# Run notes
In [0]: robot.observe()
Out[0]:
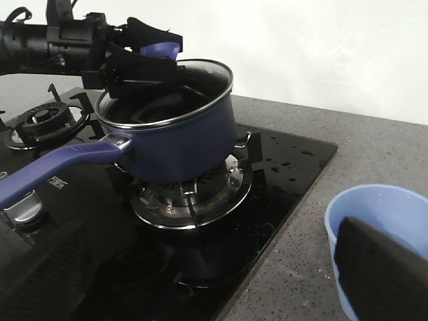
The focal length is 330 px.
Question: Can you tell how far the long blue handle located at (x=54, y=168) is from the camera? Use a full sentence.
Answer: The distance from the camera to the long blue handle located at (x=54, y=168) is 28.2 centimetres.

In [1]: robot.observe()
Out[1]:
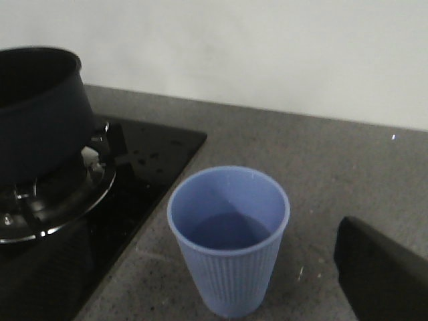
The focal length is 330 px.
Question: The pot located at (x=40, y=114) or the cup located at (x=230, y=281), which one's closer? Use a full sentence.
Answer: Comparing the cup located at (x=230, y=281) with the pot located at (x=40, y=114), the nearer to the camera is the cup.

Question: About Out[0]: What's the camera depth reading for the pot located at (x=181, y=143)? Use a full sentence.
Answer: The pot located at (x=181, y=143) appears at a camera distance of 34.3 centimetres.

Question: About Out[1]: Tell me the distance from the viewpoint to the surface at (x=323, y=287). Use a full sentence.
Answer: The camera sees the surface at (x=323, y=287) at a depth of 28.2 centimetres.

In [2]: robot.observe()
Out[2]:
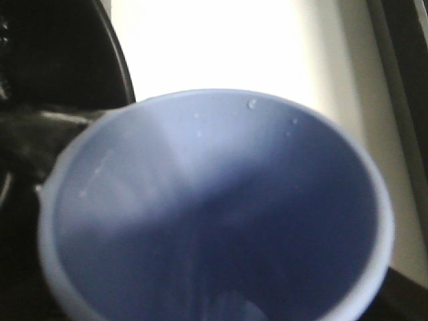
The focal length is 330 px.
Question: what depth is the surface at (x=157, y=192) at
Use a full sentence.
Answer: The distance between the lens and the surface at (x=157, y=192) is 11.5 centimetres.

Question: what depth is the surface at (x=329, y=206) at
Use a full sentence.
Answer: The z-distance from the camera to the surface at (x=329, y=206) is 9.7 centimetres.

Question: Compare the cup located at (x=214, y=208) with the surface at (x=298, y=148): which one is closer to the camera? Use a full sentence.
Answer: Between the cup located at (x=214, y=208) and the surface at (x=298, y=148), the one that comes first in depth is the surface at (x=298, y=148).

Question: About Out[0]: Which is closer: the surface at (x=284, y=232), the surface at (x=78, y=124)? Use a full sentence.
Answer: Between the surface at (x=284, y=232) and the surface at (x=78, y=124), the one closer to the camera is the surface at (x=284, y=232).

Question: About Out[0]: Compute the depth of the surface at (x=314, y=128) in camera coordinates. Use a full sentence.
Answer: Looking through the camera, the surface at (x=314, y=128) is about 53.0 centimetres away.

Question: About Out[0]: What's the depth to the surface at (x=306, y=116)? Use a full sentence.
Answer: The camera sees the surface at (x=306, y=116) at a depth of 56.3 centimetres.

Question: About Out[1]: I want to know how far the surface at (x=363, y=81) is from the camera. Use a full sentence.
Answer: The surface at (x=363, y=81) lies at roughly 45.1 centimetres from the camera.

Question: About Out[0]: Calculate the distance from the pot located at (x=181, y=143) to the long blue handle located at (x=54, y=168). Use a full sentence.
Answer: The segment joining the pot located at (x=181, y=143) and the long blue handle located at (x=54, y=168) has a length of 12.1 centimetres.

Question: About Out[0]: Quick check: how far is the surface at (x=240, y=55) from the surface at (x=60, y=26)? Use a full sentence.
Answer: The distance from the surface at (x=240, y=55) to the surface at (x=60, y=26) is 35.4 centimetres.

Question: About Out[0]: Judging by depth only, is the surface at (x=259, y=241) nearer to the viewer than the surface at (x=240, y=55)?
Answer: yes

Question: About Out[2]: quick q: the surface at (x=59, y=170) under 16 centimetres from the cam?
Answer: yes

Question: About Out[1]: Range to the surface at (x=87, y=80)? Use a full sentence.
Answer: Measured from the camera, the surface at (x=87, y=80) is 62.5 centimetres away.

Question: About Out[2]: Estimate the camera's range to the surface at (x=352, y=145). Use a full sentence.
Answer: The surface at (x=352, y=145) sits 8.9 centimetres from the camera.

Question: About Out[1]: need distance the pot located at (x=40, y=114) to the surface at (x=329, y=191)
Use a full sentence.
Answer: The 3D distance between the pot located at (x=40, y=114) and the surface at (x=329, y=191) comes to 30.4 centimetres.

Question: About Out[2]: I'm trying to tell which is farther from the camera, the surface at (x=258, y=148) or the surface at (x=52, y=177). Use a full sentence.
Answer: From the camera's viewpoint, the farther of the surface at (x=258, y=148) and the surface at (x=52, y=177) is the surface at (x=258, y=148).

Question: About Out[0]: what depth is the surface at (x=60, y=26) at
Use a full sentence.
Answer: From where the picture was taken, the surface at (x=60, y=26) is about 33.2 centimetres away.

